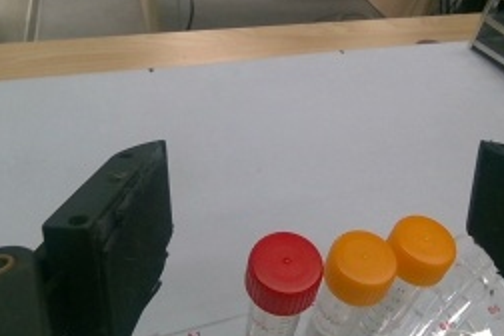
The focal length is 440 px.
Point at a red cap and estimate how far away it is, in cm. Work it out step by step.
Position in the image: (287, 261)
Endpoints: (285, 233), (285, 315)
Size in the image = 315 − 233 = 82 px
Physical size ≈ 2.2 cm
Depth = focal length × physical size ÷ size in the image = 440 × 2.2 ÷ 82 = 11.8 cm
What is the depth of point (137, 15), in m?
1.90
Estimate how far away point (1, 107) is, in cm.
33.8
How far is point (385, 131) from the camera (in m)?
0.38
